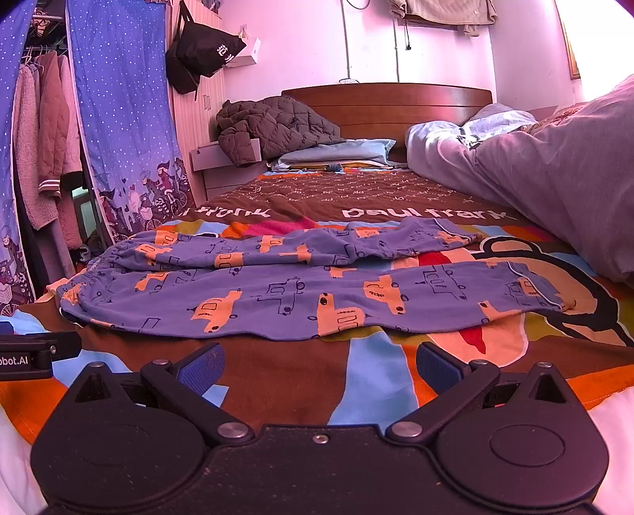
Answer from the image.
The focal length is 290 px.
Quick one: how much further out is point 209,110 than point 461,284 in inches? Digits only.
52.1
Point 137,122 vs point 311,79, which is nearer the lens?
point 137,122
Report the depth value at point 444,376. In inches, please. Digits only.
3.8
Check whether point 291,184 lies at a greater depth than point 321,367.
Yes.
Estimate the true distance between point 209,110 and point 444,376. In inches, please. Digits only.
81.7
Distance from point 321,367 to point 291,184 in inches? Digits only.
40.6
Distance of point 311,79 relative to point 461,284 in inches? Digits only.
79.4
